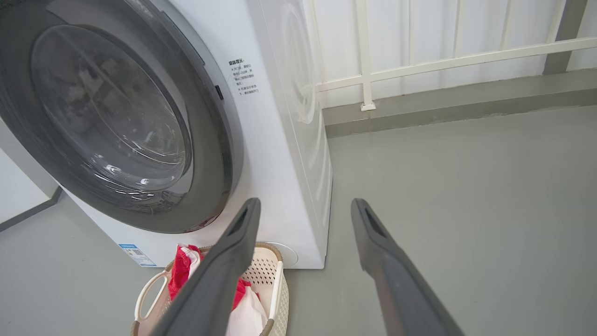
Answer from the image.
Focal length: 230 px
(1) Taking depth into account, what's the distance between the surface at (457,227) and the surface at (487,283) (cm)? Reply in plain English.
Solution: Best guess: 15.1 centimetres.
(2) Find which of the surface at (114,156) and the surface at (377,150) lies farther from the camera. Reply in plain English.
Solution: The surface at (377,150) is the farther one.
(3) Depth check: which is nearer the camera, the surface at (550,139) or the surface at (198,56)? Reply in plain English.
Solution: That's the surface at (198,56).
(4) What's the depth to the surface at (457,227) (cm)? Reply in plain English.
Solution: Roughly 56.5 centimetres from the viewpoint.
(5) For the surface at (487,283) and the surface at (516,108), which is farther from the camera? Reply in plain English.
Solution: The surface at (516,108), it's more distant.
